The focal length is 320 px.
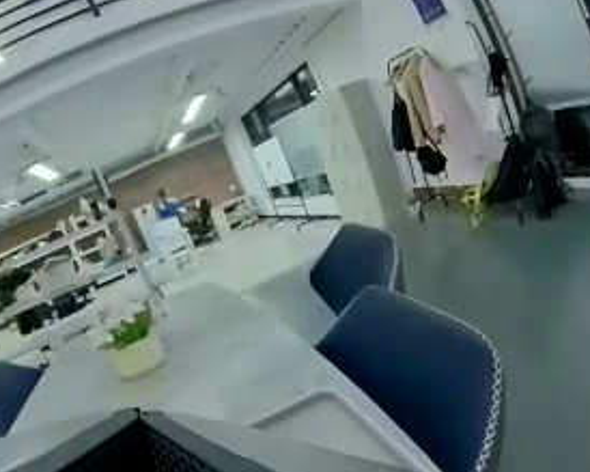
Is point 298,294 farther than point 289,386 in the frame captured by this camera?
Yes

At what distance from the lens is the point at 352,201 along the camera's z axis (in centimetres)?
457.4

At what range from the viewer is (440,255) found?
282.4 centimetres

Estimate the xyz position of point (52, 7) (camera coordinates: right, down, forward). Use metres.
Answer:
(-1.965, -2.243, 2.128)

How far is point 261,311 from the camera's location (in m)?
0.83

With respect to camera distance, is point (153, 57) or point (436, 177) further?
point (436, 177)

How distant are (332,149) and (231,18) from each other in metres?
2.12

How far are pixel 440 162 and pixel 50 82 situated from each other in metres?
3.54

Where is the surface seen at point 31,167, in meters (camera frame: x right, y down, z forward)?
(-3.296, -1.005, 3.255)

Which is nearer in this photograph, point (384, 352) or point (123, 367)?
point (384, 352)

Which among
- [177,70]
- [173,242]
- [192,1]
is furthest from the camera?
[173,242]

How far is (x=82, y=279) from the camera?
2312 mm

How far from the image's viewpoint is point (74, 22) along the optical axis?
7.435 ft

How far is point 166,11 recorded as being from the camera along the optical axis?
2.39 metres

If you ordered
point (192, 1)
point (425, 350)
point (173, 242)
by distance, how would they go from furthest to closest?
point (173, 242) → point (192, 1) → point (425, 350)

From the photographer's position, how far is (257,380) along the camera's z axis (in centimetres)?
55.7

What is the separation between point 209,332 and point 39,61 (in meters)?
2.65

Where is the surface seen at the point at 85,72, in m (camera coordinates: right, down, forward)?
(-1.582, -1.424, 2.162)

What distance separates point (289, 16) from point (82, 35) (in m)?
2.07

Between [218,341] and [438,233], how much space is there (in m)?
2.91

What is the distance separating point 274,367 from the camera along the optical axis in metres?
0.58

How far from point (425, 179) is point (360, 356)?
349.0 centimetres

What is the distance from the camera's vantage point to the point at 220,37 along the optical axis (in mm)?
2939
